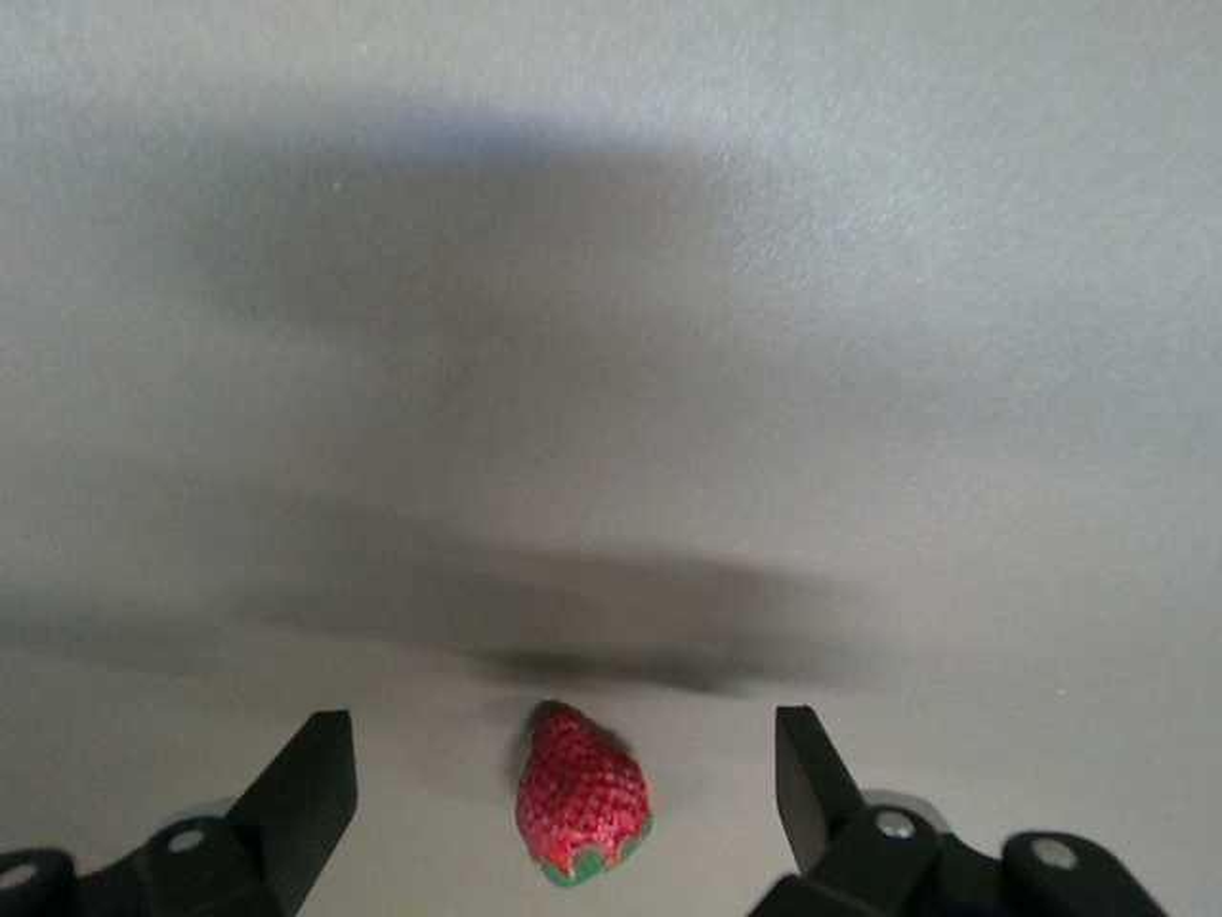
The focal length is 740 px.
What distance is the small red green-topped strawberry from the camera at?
~0.168 m

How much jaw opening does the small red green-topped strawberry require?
~0.030 m

